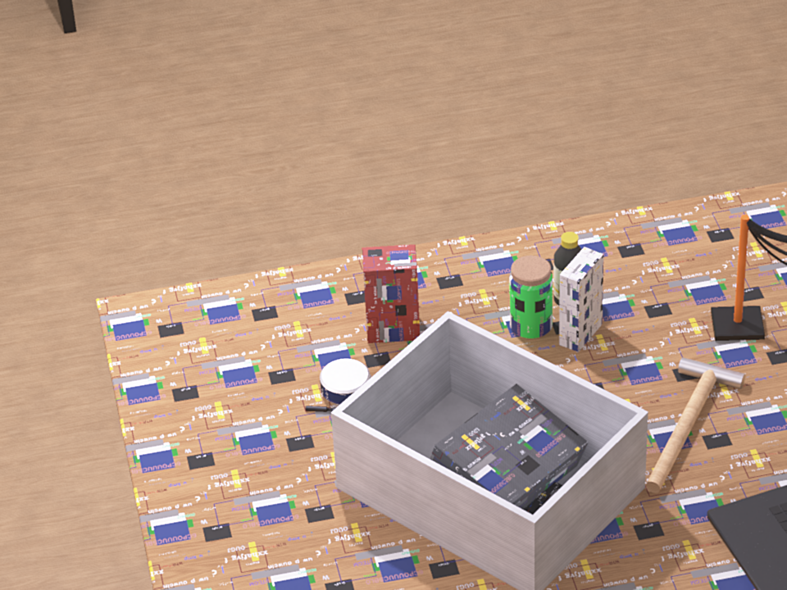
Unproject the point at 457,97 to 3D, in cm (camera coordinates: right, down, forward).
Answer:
(15.7, -48.3, 616.4)

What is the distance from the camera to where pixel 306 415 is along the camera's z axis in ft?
13.923

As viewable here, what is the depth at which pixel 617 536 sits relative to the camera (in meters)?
4.008

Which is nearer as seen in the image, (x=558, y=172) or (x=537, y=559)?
(x=537, y=559)

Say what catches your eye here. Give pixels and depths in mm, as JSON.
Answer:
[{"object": "box", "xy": [511, 448], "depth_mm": 4031}, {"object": "hammer", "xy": [691, 413], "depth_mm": 4176}]

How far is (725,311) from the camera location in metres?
4.376

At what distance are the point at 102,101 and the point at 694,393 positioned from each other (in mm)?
2422

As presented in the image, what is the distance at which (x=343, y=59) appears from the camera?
6299 mm

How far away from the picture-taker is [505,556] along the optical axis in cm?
390.4

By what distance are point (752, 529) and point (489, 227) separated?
1902mm

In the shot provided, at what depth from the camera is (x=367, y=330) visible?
4352 millimetres

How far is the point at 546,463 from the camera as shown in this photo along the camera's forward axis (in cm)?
402.8

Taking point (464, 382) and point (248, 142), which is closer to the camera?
point (464, 382)

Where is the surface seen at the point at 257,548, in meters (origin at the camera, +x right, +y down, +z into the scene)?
(-0.217, 0.403, 4.018)

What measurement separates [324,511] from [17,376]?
61.82 inches

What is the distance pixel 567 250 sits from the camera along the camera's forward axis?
171.29 inches

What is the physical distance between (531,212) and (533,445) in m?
1.827

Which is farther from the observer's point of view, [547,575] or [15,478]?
[15,478]
